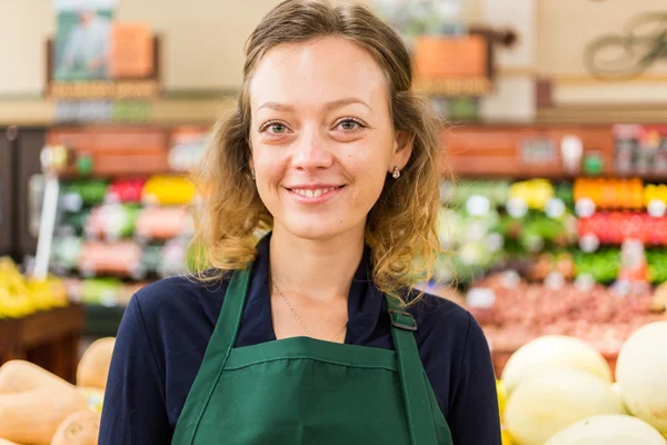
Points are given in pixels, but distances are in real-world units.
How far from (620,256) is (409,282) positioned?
5.52 meters

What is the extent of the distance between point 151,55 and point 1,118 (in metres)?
2.57

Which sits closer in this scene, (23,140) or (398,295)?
(398,295)

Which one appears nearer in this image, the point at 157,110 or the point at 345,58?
the point at 345,58

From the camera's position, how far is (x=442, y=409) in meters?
1.50

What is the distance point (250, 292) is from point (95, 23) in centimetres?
774

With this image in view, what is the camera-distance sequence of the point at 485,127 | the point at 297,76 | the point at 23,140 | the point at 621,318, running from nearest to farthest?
the point at 297,76, the point at 621,318, the point at 485,127, the point at 23,140

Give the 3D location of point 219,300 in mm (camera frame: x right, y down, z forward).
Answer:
(-206, 142, 1494)

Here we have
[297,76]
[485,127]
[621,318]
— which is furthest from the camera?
[485,127]

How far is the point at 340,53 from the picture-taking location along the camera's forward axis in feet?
4.71

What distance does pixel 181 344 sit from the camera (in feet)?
4.66

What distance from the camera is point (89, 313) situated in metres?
7.79

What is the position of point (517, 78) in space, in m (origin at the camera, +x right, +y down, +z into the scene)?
(1.87, -1.46, 8.36)

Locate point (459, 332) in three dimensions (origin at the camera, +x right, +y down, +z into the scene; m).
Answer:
(0.24, 0.21, 1.54)

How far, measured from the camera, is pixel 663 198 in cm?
663

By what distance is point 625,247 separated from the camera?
667 cm

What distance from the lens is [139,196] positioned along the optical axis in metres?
7.98

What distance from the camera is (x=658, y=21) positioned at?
26.8 feet

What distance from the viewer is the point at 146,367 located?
141 cm

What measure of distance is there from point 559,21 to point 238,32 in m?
3.45

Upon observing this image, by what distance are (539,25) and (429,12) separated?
1.33m

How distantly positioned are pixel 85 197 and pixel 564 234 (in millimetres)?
4576

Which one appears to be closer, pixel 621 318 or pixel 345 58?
pixel 345 58
